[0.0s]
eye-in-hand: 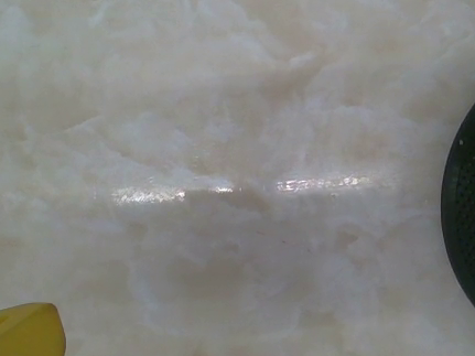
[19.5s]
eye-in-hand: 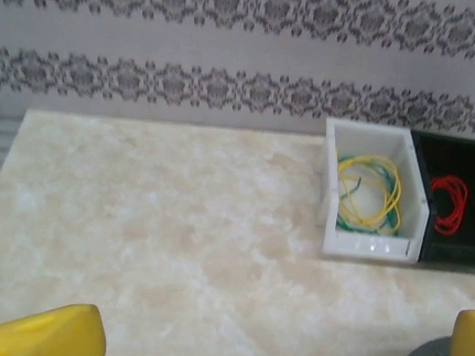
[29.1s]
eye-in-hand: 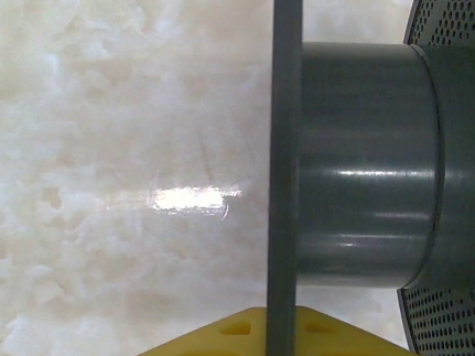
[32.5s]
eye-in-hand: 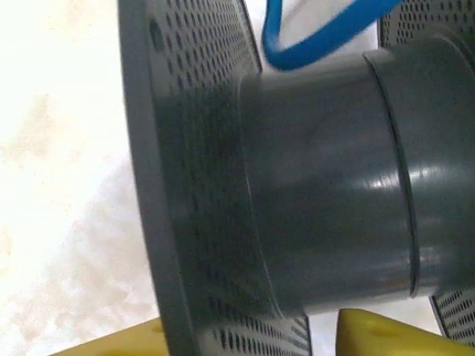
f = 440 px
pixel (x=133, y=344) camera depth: 76 millimeters
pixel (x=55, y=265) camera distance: 277 millimeters
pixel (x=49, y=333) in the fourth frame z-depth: 284 millimeters
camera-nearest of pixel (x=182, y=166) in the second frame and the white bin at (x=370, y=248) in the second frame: the white bin at (x=370, y=248) in the second frame
